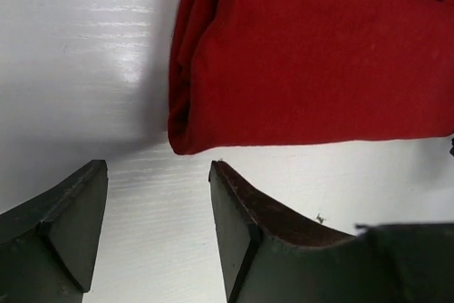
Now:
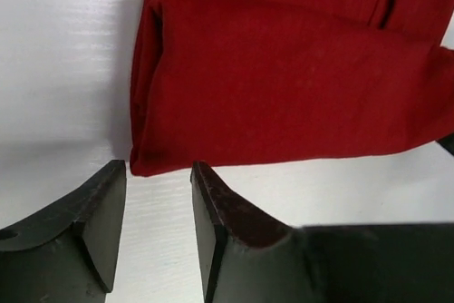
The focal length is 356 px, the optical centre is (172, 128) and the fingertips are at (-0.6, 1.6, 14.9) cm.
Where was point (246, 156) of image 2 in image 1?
[294, 136]
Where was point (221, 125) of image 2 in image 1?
[269, 100]
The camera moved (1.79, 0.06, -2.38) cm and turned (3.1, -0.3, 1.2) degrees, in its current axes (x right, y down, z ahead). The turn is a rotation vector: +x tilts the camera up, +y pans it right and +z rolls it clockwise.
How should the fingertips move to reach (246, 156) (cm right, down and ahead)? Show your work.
In image 1: (294, 136)
Lens distortion: small
With the camera's turn undone = (294, 136) rotated by (-3.1, 0.3, -1.2) degrees = (297, 153)
Shift in x = 297 - 246 = 51 px
Pixels from centre = 297 - 172 = 125 px
Depth = (focal length × move right - pixels from centre × move ahead) / shift = (356 × 1.79 - 125 × (-2.38)) / 51 = (637.24 - (-297.5)) / 51 = 934.74 / 51 = 18.3 cm
Right of the camera = (x - centre x) × depth / focal length = (246 - 172) × 18.3 / 356 = 3.8 cm
Down from the camera = (y - centre y) × depth / focal length = (156 - 128) × 18.3 / 356 = 1.4 cm
Offset = (right, down, depth) - fingertips = (3.8, 1.4, 18.3) - (-0.6, 1.6, 14.9) = (4.4, -0.2, 3.4) cm
Between the fingers? no
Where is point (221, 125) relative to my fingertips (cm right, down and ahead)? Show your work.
In image 1: (269, 100)
Lens distortion: small
With the camera's turn undone = (269, 100) rotated by (-3.1, 0.3, -1.2) degrees = (270, 117)
Shift in x = 270 - 221 = 49 px
Pixels from centre = 270 - 172 = 98 px
Depth = (focal length × move right - pixels from centre × move ahead) / shift = (356 × 1.79 - 98 × (-2.38)) / 49 = (637.24 - (-233.24)) / 49 = 870.48 / 49 = 17.8 cm
Right of the camera = (x - centre x) × depth / focal length = (221 - 172) × 17.8 / 356 = 2.5 cm
Down from the camera = (y - centre y) × depth / focal length = (125 - 128) × 17.8 / 356 = -0.2 cm
Offset = (right, down, depth) - fingertips = (2.5, -0.2, 17.8) - (-0.6, 1.6, 14.9) = (3.1, -1.8, 2.9) cm
Between the fingers? no
